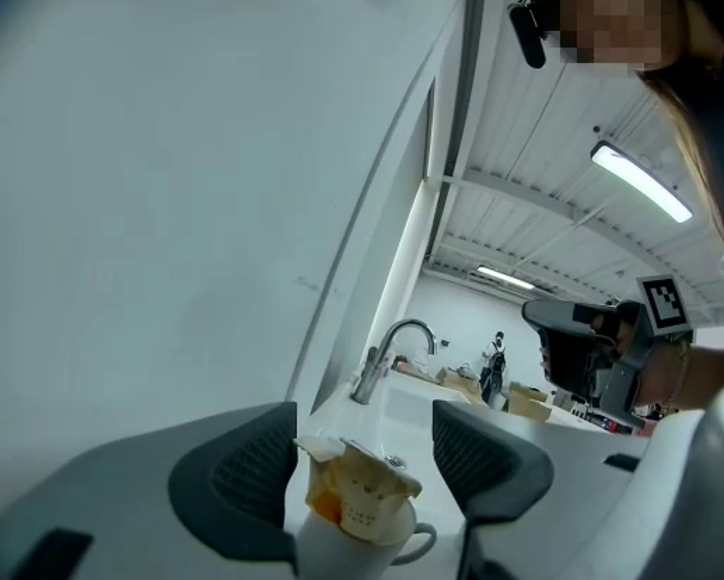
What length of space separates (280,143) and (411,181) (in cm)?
173.1

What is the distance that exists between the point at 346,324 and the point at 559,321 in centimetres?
102.2

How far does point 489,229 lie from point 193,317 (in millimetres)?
3874

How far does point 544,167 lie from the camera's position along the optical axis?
1.593 meters

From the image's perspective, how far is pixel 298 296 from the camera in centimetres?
19.1

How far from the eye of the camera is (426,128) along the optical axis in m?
1.478

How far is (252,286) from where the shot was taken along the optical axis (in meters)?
0.133

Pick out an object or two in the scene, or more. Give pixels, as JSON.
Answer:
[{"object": "white mug", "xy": [350, 552]}]

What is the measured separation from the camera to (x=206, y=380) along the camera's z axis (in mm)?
109

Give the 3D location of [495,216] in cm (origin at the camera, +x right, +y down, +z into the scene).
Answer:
(196.7, -112.2, 274.8)

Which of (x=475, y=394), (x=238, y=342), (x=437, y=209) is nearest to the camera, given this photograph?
(x=238, y=342)

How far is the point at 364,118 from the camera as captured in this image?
192 mm

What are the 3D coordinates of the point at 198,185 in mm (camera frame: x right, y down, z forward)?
(-74, -48, 77)

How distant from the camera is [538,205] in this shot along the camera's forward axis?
1.901 meters

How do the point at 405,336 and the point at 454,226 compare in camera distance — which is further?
the point at 405,336

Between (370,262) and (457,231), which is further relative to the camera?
(457,231)

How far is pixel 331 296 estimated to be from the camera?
24.9cm

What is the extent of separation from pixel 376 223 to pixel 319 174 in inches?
7.12
